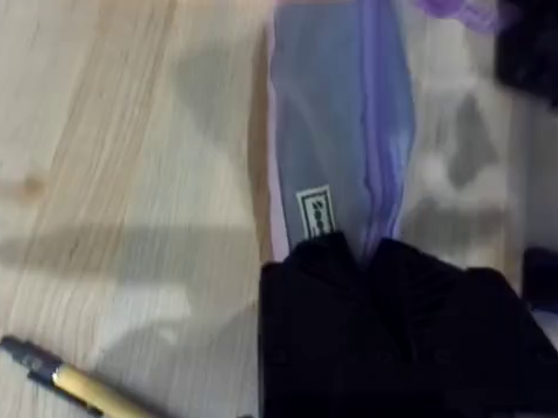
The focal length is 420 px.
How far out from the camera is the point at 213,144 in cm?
26.4

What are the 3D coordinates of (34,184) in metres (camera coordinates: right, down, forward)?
(-0.137, -0.014, 0.229)

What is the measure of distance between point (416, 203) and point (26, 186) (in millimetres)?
245

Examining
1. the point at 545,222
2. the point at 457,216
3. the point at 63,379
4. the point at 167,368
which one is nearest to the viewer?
the point at 63,379

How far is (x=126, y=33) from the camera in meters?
0.26

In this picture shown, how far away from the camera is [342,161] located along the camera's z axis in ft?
0.58

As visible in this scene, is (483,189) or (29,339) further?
(483,189)

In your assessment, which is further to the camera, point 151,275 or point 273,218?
point 273,218

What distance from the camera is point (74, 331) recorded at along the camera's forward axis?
22.2 centimetres

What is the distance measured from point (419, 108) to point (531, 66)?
10.0cm

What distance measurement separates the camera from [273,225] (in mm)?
265

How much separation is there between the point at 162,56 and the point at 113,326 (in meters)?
0.17

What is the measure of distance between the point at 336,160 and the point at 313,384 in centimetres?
9.7

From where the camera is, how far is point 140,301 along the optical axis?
23.4cm

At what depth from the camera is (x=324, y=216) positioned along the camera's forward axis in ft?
0.58

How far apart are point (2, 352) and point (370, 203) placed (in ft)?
0.65

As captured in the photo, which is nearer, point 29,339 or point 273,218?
point 29,339

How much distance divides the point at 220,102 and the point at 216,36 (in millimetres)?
47

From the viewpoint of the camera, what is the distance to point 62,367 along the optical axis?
0.21 m

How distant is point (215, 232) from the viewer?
254 mm

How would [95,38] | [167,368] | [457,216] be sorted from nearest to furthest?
[167,368] → [95,38] → [457,216]

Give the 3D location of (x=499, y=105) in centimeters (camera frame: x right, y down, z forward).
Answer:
(16.7, -7.9, 33.5)

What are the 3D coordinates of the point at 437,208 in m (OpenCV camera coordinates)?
(0.109, 0.000, 0.301)
